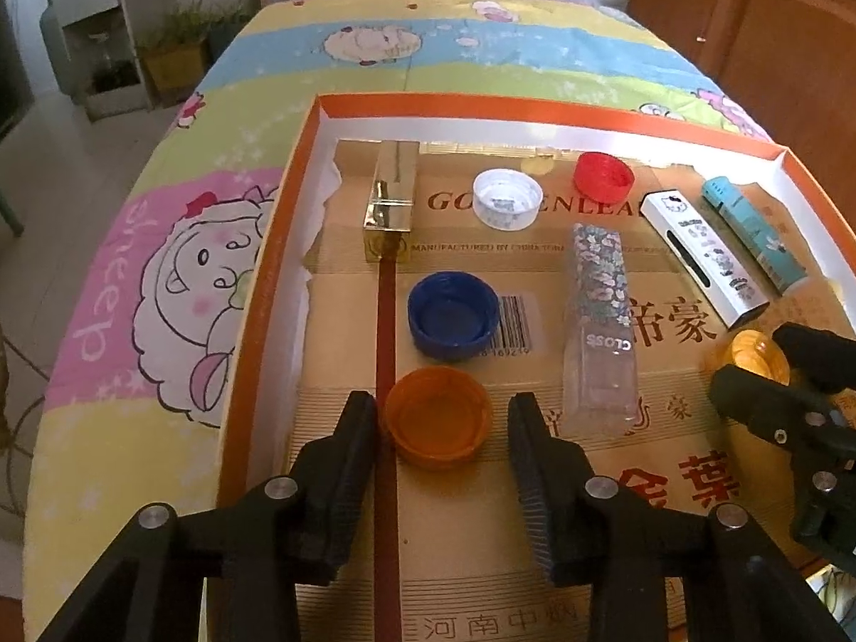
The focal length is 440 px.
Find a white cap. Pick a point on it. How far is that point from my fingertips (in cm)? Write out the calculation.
Where the fingertips would meet: at (445, 404), depth ≈ 13.1 cm
White cap: at (509, 198), depth ≈ 18.6 cm
Forward = object depth − fingertip depth = 18.6 − 13.1 = 5.5 cm
Right of the fingertips ≈ 2.7 cm
Down from the fingertips ≈ -7.4 cm
Straight-line distance = √(forward² + right² + down²) = √(5.5² + 2.7² + (-7.4)²) = 9.6 cm
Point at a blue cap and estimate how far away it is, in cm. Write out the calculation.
Position in the image: (454, 314)
Opposite edges: (408, 317), (500, 317)
Size in the image = 500 − 408 = 92 px
Real size ≈ 3.1 cm
Depth = focal length × real size / size in the image = 440 × 3.1 / 92 = 14.8 cm
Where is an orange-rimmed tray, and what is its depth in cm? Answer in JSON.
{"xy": [269, 259], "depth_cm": 13.5}
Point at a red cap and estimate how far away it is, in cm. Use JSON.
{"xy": [605, 177], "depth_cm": 20.4}
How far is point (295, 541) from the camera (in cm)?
6.9
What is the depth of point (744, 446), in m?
0.125
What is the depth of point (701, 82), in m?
0.358
